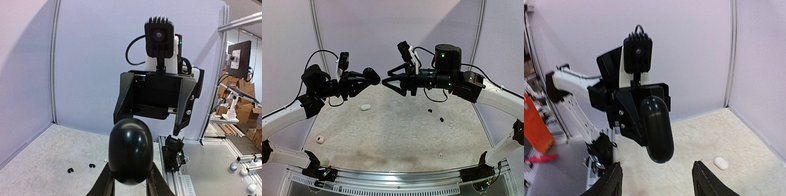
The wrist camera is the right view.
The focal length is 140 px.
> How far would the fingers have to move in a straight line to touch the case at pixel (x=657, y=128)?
Looks like 3.7 cm.
